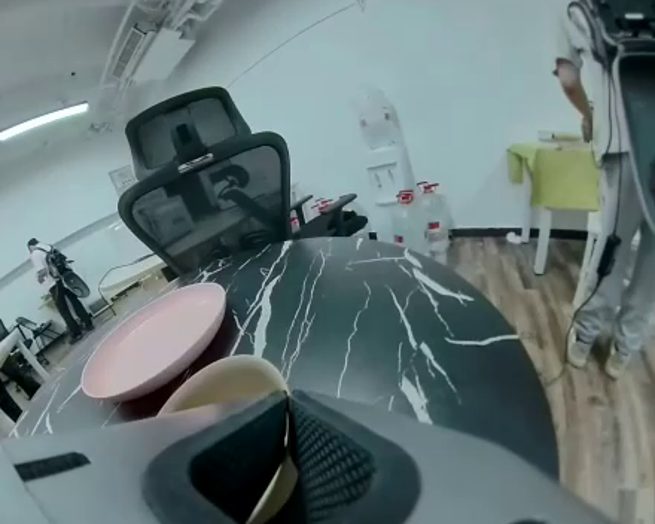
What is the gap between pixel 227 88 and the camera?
2.148 m

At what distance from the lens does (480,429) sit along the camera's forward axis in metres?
0.107

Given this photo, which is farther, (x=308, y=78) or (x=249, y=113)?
(x=249, y=113)

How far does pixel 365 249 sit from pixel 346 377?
25.4 cm

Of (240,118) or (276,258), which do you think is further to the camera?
(240,118)

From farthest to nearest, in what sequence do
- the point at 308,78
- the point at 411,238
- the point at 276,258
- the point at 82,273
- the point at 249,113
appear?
the point at 82,273
the point at 249,113
the point at 308,78
the point at 411,238
the point at 276,258

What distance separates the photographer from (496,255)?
1.515 m

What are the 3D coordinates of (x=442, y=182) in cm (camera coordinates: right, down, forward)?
(94.4, -65.0, 176.0)

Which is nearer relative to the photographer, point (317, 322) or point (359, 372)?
point (359, 372)

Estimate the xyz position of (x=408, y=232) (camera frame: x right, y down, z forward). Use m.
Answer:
(0.580, -0.210, 1.611)

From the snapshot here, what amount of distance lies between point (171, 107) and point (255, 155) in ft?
0.807

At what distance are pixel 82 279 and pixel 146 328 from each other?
449.3cm

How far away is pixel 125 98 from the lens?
98.21 inches

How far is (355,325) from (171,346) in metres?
0.245

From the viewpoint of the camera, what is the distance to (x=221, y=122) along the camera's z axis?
51.8cm

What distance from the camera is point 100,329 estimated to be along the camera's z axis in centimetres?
37.2

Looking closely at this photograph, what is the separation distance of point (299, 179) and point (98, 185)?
150.67 inches

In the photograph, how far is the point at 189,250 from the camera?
608 mm

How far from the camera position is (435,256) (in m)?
1.689

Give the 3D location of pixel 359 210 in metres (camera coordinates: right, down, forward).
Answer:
(0.306, -0.485, 2.145)

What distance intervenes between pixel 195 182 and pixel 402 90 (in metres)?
1.803

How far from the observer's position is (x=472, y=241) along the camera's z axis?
177.4 cm

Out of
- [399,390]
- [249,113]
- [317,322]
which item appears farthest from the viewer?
[249,113]
